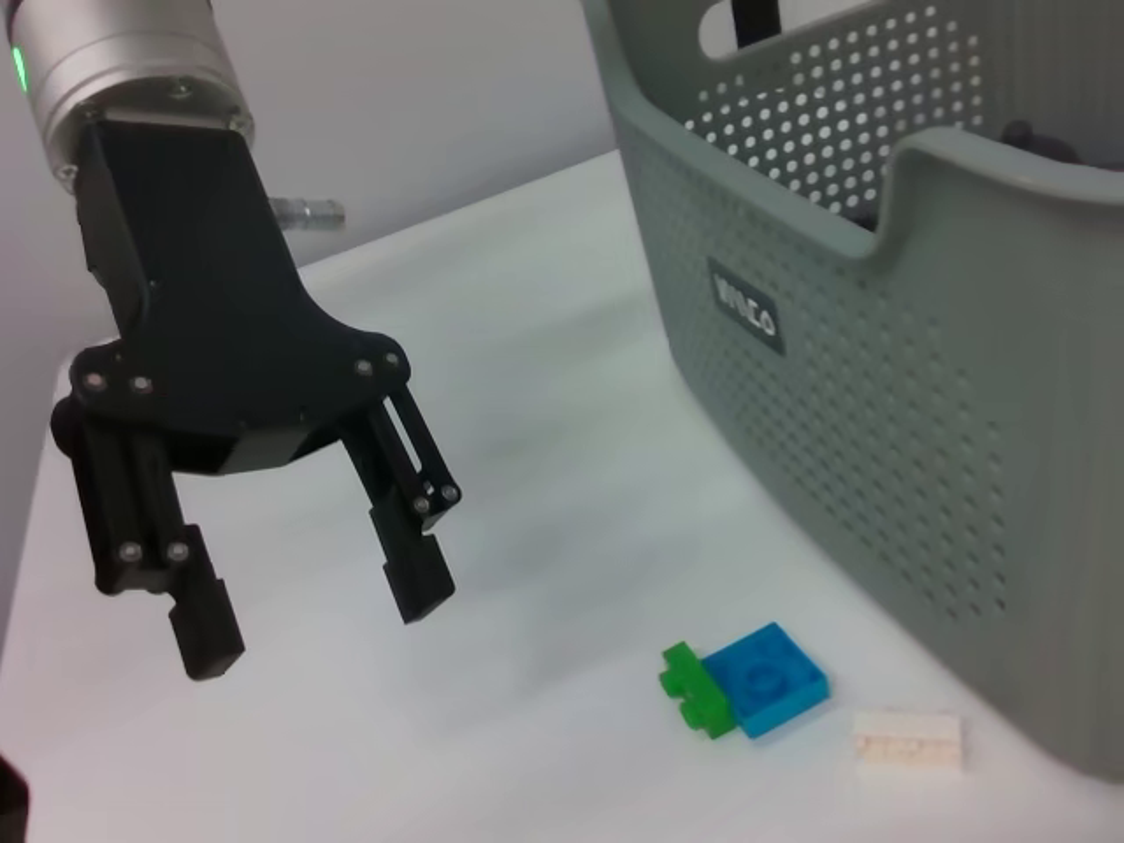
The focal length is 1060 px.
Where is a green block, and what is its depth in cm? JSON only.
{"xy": [698, 687], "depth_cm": 35.4}
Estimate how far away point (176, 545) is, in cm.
26.7
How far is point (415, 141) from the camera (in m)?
0.762
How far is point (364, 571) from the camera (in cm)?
47.1
